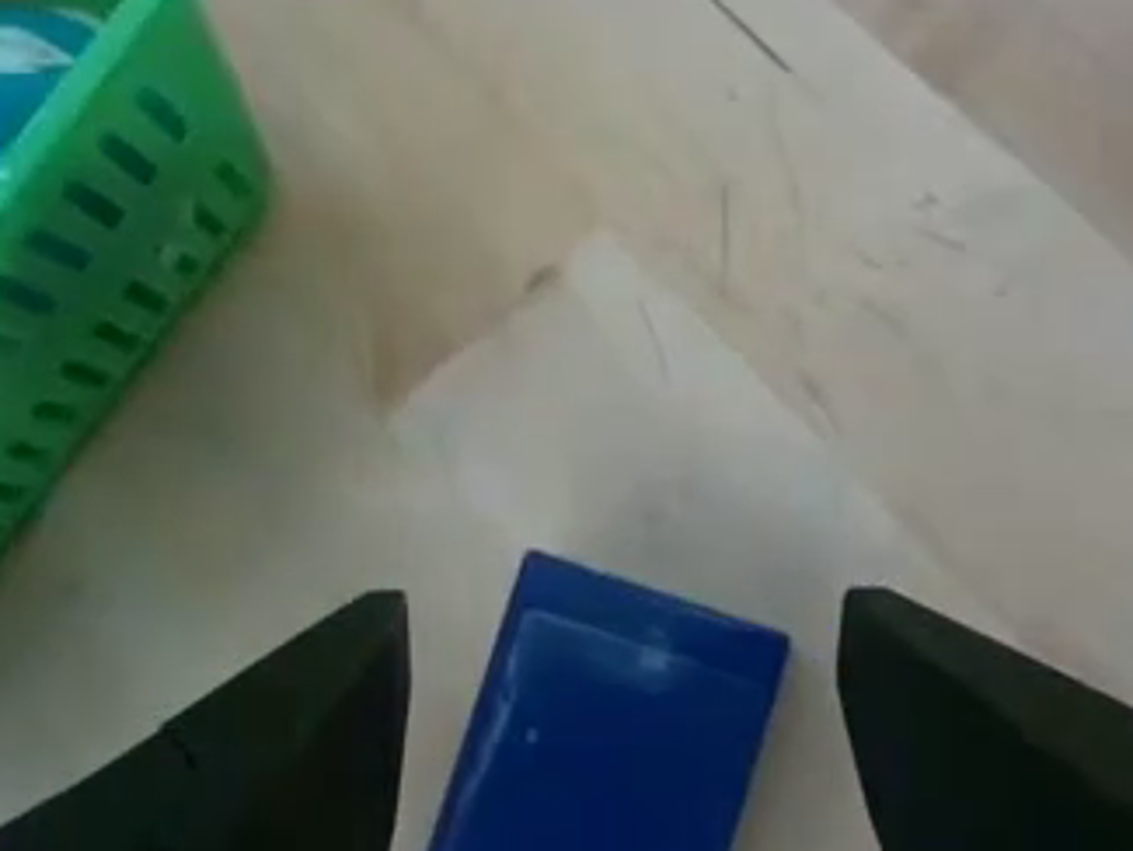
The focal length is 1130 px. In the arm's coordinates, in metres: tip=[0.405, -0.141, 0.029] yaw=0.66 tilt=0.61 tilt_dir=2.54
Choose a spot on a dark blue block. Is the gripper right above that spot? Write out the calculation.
Dark blue block: pixel (590, 807)
Going straight down, the gripper lands at: (662, 641)
Error right in the picture ≈ -0.009 m
Error up in the picture ≈ -0.020 m
Picture right, in the arm's axes = (cos(yaw), sin(yaw)) = (cos(0.66), sin(0.66)) = (0.790, 0.613)
Picture up, in the arm's axes = (-sin(yaw), cos(yaw)) = (-0.613, 0.790)
Move = error right * picture right + error up * picture up = -0.009 * (0.790, 0.613) + (-0.020) * (-0.613, 0.790) = (0.005, -0.021) m
New position = tip + move = (0.405, -0.141) + (0.005, -0.021) = (0.410, -0.162) m
Length of the move = sqrt(0.005^2 + (-0.021)^2) = 0.022 m
Lined up (within 0.02 m)? 0.022 >= 0.02, so no
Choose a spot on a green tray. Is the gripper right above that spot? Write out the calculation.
Green tray: pixel (1, 319)
Going straight down, the gripper lands at: (662, 641)
Error right in the picture ≈ -0.075 m
Error up in the picture ≈ 0.038 m
Picture right, in the arm's axes = (cos(yaw), sin(yaw)) = (cos(0.66), sin(0.66)) = (0.790, 0.613)
Picture up, in the arm's axes = (-sin(yaw), cos(yaw)) = (-0.613, 0.790)
Move = error right * picture right + error up * picture up = -0.075 * (0.790, 0.613) + 0.038 * (-0.613, 0.790) = (-0.083, -0.016) m
New position = tip + move = (0.405, -0.141) + (-0.083, -0.016) = (0.322, -0.157) m
Length of the move = sqrt((-0.083)^2 + (-0.016)^2) = 0.085 m
Lined up (within 0.02 m)? 0.085 >= 0.02, so no
